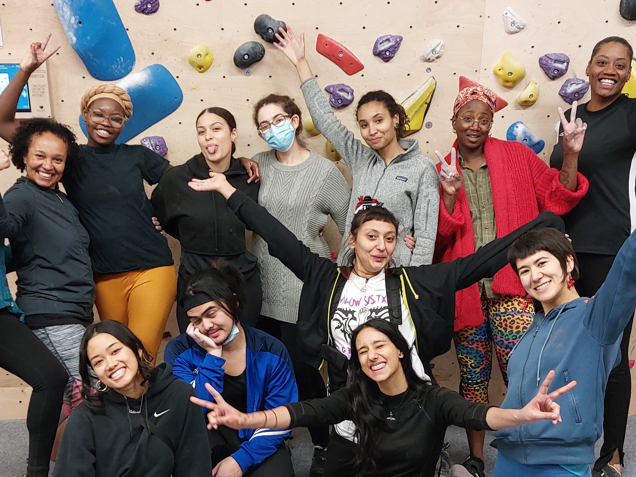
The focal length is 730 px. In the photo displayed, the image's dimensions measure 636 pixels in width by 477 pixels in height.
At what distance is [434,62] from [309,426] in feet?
5.73

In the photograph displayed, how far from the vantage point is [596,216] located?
9.43ft

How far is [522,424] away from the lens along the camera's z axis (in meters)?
1.94

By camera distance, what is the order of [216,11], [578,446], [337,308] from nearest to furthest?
[578,446], [337,308], [216,11]

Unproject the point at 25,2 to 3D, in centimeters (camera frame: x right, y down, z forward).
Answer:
(-127, -102, 312)

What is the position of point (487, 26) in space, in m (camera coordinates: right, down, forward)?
(0.74, -0.93, 3.30)

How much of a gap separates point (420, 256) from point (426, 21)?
1.15m

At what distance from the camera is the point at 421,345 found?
8.05 feet

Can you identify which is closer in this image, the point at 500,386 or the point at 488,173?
the point at 488,173

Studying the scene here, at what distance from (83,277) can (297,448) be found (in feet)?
4.16

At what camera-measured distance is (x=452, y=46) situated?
3.31m

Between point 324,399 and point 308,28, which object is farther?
point 308,28

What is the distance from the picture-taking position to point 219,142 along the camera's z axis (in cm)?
279

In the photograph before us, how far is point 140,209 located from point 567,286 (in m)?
1.60

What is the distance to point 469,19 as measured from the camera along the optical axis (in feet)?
10.8

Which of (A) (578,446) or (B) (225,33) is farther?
(B) (225,33)

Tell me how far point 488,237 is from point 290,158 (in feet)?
2.76

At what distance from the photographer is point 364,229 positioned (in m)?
2.44

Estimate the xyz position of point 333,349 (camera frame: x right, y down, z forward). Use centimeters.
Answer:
(5, 39, 253)

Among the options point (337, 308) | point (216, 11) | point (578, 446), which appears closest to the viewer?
point (578, 446)

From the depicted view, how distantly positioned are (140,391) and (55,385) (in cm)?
51

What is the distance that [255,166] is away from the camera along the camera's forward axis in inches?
115

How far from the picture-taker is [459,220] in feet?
9.30
